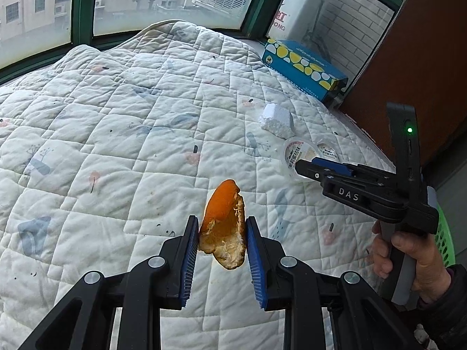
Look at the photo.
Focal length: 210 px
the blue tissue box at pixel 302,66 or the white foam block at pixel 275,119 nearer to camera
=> white foam block
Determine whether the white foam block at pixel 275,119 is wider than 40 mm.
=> Yes.
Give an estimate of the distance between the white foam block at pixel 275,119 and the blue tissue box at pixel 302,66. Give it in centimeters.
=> 26.8
